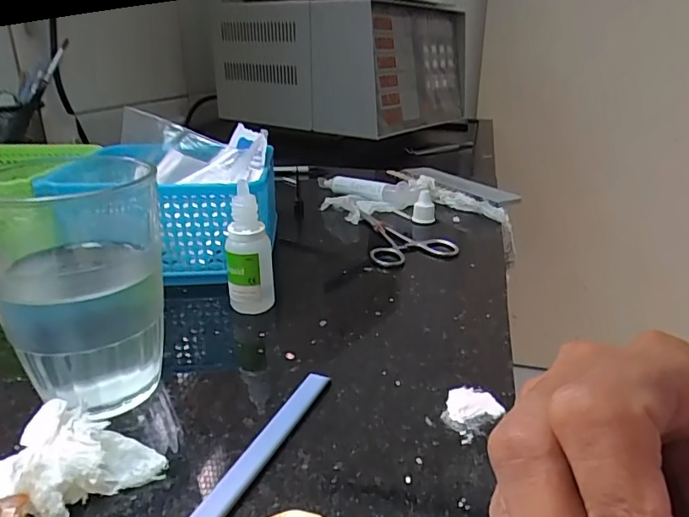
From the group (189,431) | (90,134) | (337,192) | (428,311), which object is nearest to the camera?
(189,431)

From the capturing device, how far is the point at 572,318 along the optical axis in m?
1.51

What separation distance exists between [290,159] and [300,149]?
0.06 meters

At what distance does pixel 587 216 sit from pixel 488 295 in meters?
1.34

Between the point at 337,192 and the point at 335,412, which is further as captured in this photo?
the point at 337,192

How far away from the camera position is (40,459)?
164 mm

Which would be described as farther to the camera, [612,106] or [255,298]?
[612,106]

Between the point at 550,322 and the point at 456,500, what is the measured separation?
1.42m

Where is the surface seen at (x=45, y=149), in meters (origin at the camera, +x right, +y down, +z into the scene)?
(-0.237, -0.087, 0.411)

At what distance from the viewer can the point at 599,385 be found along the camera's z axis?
0.11 metres

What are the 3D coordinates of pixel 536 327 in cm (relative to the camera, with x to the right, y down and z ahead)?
(55.8, 20.0, 145.0)

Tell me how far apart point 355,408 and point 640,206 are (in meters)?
1.64

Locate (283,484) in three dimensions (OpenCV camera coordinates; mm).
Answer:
(-21, 78, 177)

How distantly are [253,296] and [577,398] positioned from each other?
0.20 m

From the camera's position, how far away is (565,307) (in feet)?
4.88

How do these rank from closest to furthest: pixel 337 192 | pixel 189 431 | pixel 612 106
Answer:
pixel 189 431
pixel 337 192
pixel 612 106

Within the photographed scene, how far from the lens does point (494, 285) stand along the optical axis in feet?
1.03

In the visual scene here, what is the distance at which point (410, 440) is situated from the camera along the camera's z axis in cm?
19.5

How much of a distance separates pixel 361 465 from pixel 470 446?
4.3cm

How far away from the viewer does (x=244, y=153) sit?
36.4 cm

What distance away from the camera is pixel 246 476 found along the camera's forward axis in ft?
0.58

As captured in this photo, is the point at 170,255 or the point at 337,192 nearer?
the point at 170,255

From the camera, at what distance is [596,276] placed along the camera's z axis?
149.2 cm
